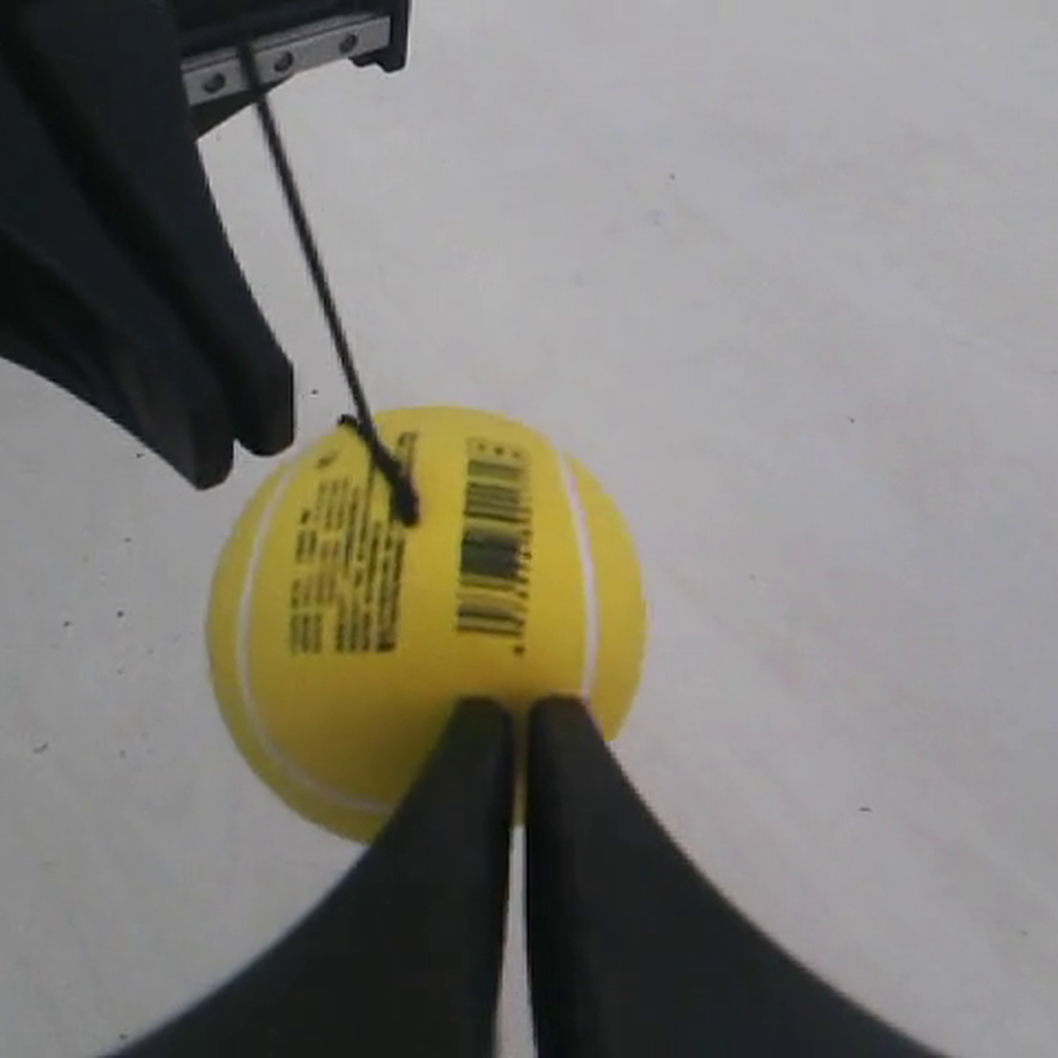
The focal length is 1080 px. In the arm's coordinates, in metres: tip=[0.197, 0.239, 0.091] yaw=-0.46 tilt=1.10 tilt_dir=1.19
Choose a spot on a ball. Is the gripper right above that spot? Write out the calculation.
Ball: pixel (424, 607)
Spot straight below the gripper: (599, 1049)
Error right in the picture ≈ -0.009 m
Error up in the picture ≈ 0.012 m
Picture right, in the arm's axes = (cos(yaw), sin(yaw)) = (cos(-0.46), sin(-0.46)) = (0.896, -0.444)
Picture up, in the arm's axes = (-sin(yaw), cos(yaw)) = (0.444, 0.896)
Move = error right × picture right + error up × picture up = -0.009 × (0.896, -0.444) + 0.012 × (0.444, 0.896) = (-0.003, 0.015) m
New position = tip + move = (0.197, 0.239) + (-0.003, 0.015) = (0.194, 0.254) m
Distance to move = √((-0.003)² + 0.015²) = 0.015 m
Lined up (within 0.02 m)? 0.015 < 0.02, so yes
